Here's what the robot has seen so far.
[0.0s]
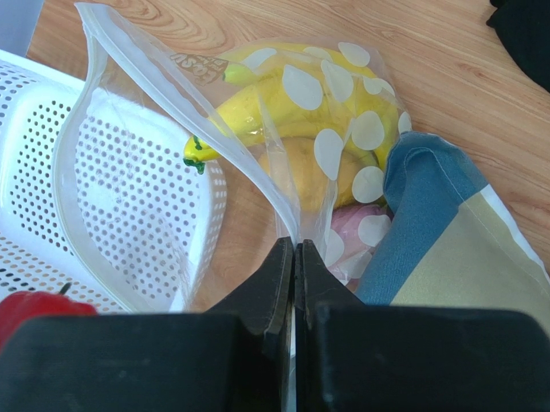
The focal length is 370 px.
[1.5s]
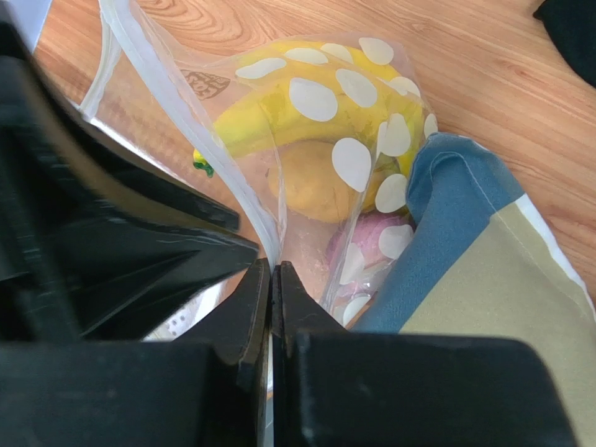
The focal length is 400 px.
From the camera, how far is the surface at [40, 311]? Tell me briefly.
Around 101 mm.

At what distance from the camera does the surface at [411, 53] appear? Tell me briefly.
Depth: 339 mm.

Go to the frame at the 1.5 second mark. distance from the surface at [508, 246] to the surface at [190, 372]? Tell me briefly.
roughly 264 mm

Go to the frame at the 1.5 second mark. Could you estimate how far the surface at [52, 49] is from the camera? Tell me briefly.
Roughly 446 mm.

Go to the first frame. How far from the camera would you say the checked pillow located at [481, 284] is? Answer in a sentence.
The camera is 219 mm from the checked pillow located at [481, 284].

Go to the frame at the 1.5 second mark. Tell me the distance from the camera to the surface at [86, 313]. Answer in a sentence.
It's roughly 118 mm from the lens.

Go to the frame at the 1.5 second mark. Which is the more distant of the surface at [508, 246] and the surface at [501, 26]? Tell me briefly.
Probably the surface at [501, 26].

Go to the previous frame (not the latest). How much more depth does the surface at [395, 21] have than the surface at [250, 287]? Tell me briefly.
by 230 mm

